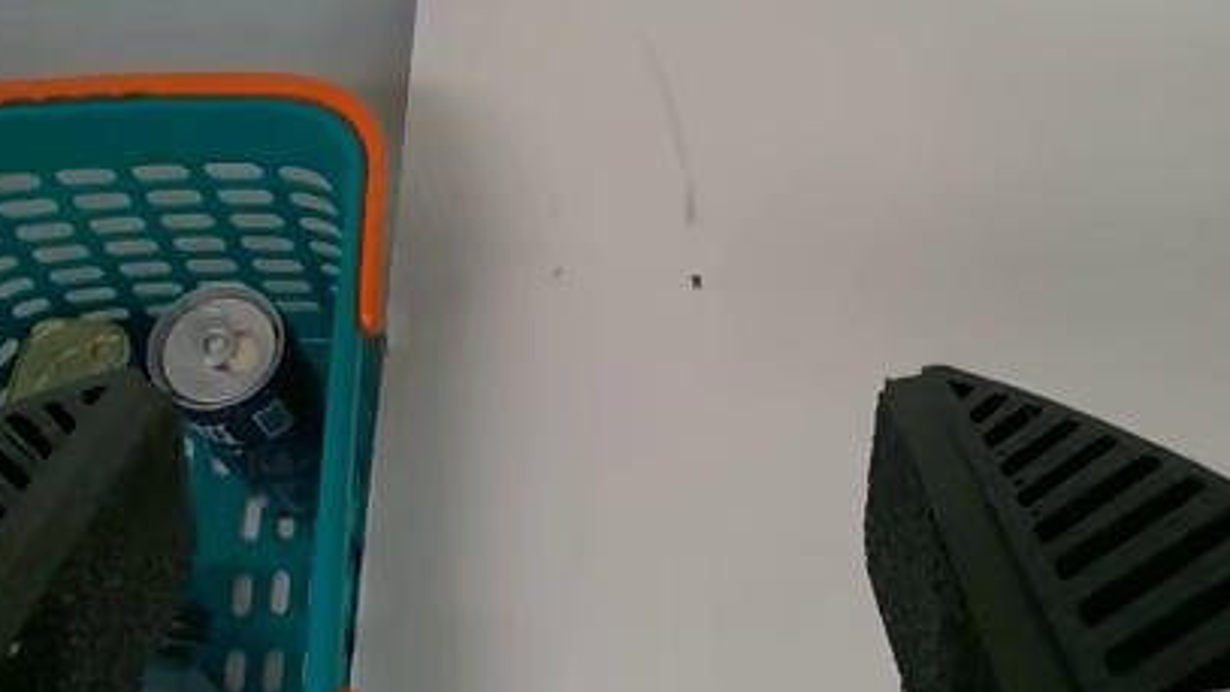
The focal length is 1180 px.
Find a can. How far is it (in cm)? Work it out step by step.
Pixel: (228, 358)
Endpoints: (203, 439), (306, 359)
Apparent span = sqrt((306 - 203)^2 + (439 - 359)^2) = 130 px
Physical span ≈ 5.1 cm
Distance from the camera = focal length * physical span / apparent span = 1180 * 5.1 / 130 = 46.3 cm
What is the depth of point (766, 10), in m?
0.557
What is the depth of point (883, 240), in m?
0.500
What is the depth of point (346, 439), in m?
0.400
